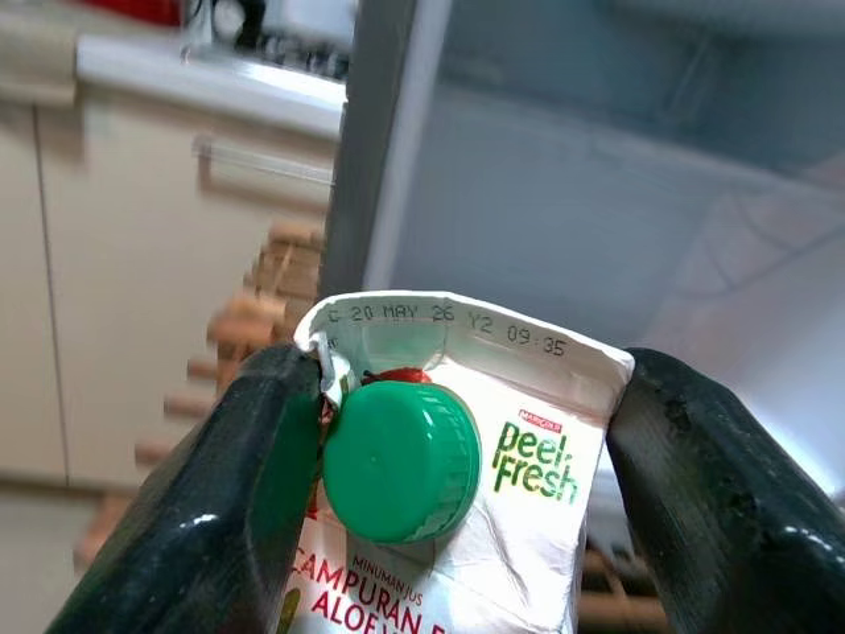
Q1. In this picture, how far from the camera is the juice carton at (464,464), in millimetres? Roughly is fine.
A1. Roughly 85 mm

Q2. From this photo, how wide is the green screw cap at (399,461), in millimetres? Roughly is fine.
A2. Roughly 26 mm

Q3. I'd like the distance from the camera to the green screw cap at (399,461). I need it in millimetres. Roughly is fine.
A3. Roughly 83 mm

